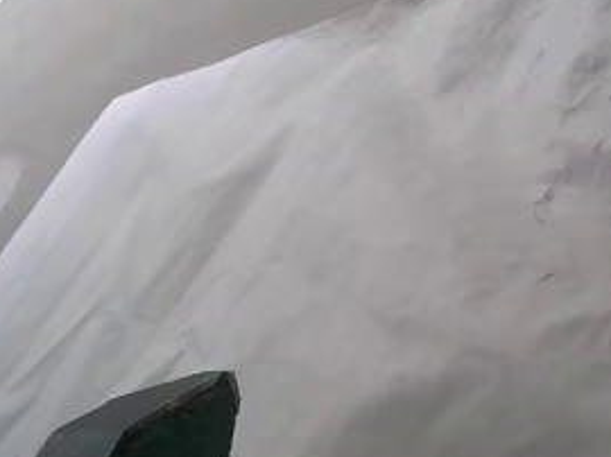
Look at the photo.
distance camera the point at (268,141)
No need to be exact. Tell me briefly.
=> Close to 23cm.
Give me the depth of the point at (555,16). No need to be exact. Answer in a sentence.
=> The depth is 18cm.
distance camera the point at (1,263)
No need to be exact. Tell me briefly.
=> 29cm.
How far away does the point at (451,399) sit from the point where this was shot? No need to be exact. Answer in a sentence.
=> The point at (451,399) sits about 12cm away.
